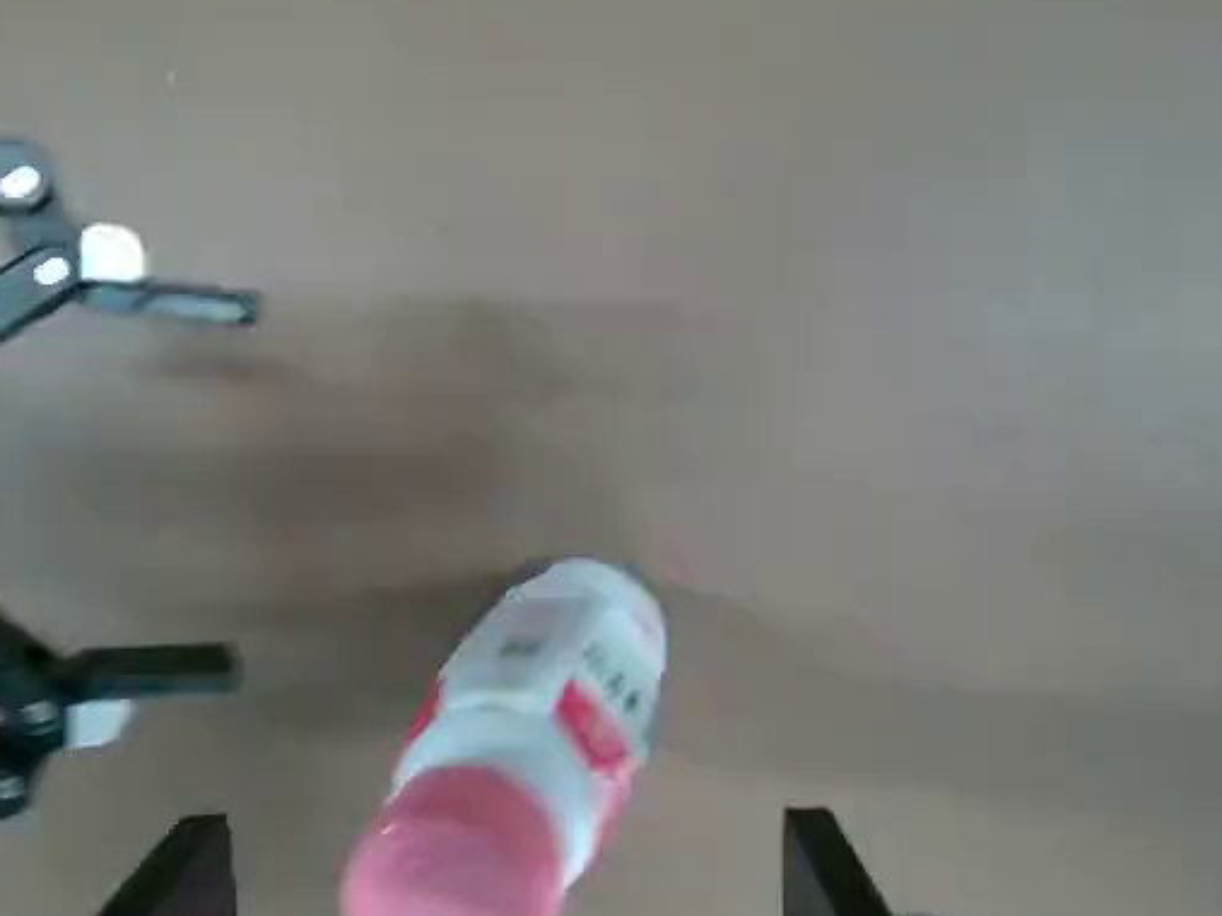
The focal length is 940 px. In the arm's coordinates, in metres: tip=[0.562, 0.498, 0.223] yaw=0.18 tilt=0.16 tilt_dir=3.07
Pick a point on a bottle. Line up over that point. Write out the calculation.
Bottle: pixel (529, 741)
Where the gripper would land: (567, 716)
Offset right in the picture ~ -0.006 m
Offset up in the picture ~ -0.002 m
Picture right, in the arm's axes = (cos(yaw), sin(yaw)) = (cos(0.18), sin(0.18)) = (0.984, 0.179)
Picture up, in the arm's axes = (-sin(yaw), cos(yaw)) = (-0.179, 0.984)
Move = offset right * picture right + offset up * picture up = -0.006 * (0.984, 0.179) + (-0.002) * (-0.179, 0.984) = (-0.006, -0.003) m
Goal = tip + move = (0.562, 0.498) + (-0.006, -0.003) = (0.556, 0.495) m
Distance to move = sqrt((-0.006)**2 + (-0.003)**2) = 0.007 m
Already lined up (within 0.02 m)? 0.007 < 0.02, so yes
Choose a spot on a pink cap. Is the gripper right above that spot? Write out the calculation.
Pink cap: pixel (454, 878)
Where the gripper would land: (567, 716)
Offset right in the picture ~ -0.014 m
Offset up in the picture ~ -0.017 m
Picture right, in the arm's axes = (cos(yaw), sin(yaw)) = (cos(0.18), sin(0.18)) = (0.984, 0.179)
Picture up, in the arm's axes = (-sin(yaw), cos(yaw)) = (-0.179, 0.984)
Move = offset right * picture right + offset up * picture up = -0.014 * (0.984, 0.179) + (-0.017) * (-0.179, 0.984) = (-0.011, -0.019) m
Goal = tip + move = (0.562, 0.498) + (-0.011, -0.019) = (0.551, 0.479) m
Distance to move = sqrt((-0.011)**2 + (-0.019)**2) = 0.022 m
Lined up (within 0.02 m)? 0.022 >= 0.02, so no
